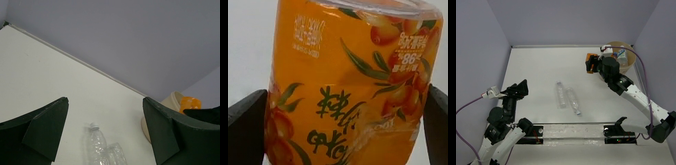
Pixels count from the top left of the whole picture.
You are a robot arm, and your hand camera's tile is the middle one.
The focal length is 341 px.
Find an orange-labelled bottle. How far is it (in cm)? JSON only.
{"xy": [350, 110], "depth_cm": 11.0}
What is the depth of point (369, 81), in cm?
10.8
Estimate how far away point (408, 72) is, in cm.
11.3
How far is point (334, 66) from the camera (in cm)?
10.5
